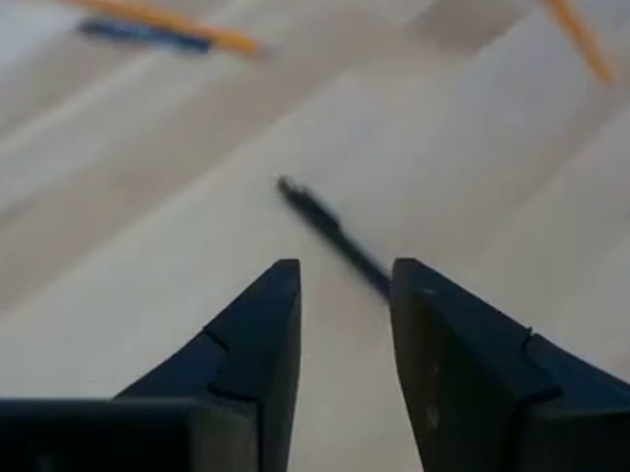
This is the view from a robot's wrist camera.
<question>If this photo were placed immediately to the left of another photo, would the blue stick near (145,38) be closer to the join than to this photo's outer edge?</question>
<answer>no</answer>
<question>If the blue stick near (145,38) were shoved to the right across the picture, would it head toward the edge or the middle?</question>
<answer>the middle</answer>
